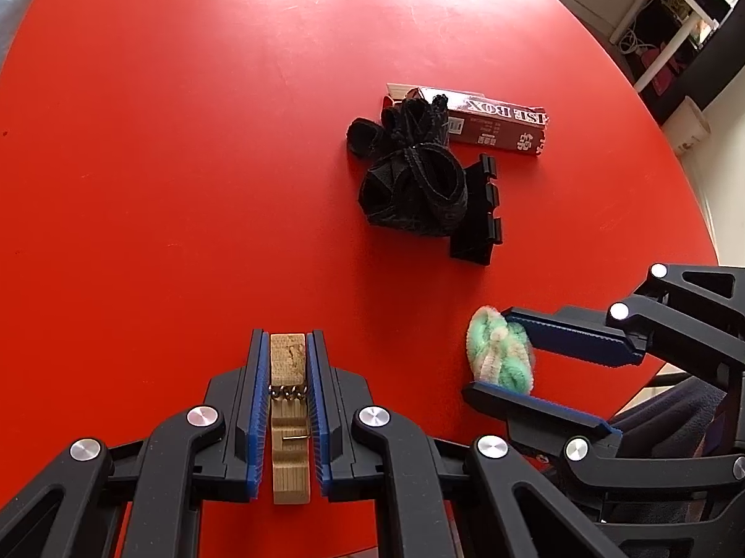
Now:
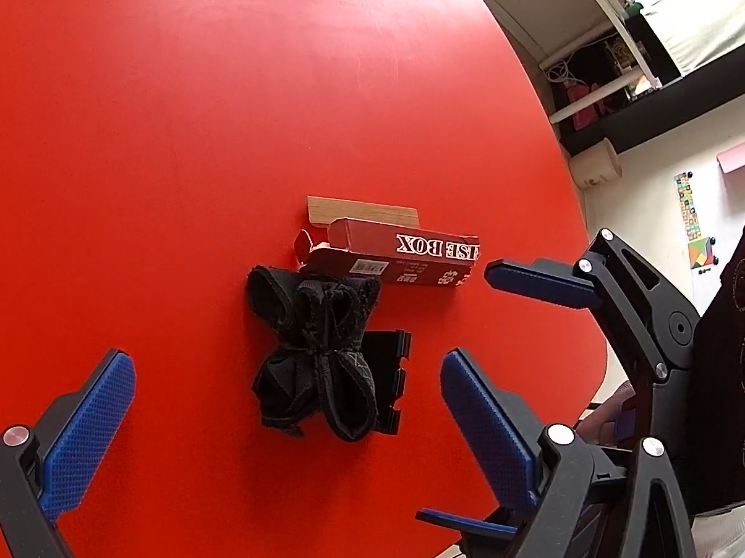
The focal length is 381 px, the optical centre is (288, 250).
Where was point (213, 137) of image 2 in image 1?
[306, 56]
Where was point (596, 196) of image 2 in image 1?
[692, 160]
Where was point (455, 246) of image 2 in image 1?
[523, 113]
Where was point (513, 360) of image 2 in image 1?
[615, 232]
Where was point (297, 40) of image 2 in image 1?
out of view
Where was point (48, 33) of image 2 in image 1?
[165, 13]
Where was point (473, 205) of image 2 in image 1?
[540, 100]
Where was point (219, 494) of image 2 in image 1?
[335, 318]
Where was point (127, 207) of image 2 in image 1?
[246, 98]
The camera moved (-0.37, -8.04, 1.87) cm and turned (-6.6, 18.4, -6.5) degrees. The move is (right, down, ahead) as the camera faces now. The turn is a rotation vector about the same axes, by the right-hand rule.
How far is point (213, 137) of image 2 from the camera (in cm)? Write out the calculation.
In image 1: (306, 56)
Lens distortion: too large to triangulate
Depth by eye ≈ 15.1 cm
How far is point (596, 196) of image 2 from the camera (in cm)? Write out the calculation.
In image 1: (692, 160)
Lens distortion: too large to triangulate
Depth by eye ≈ 131.5 cm
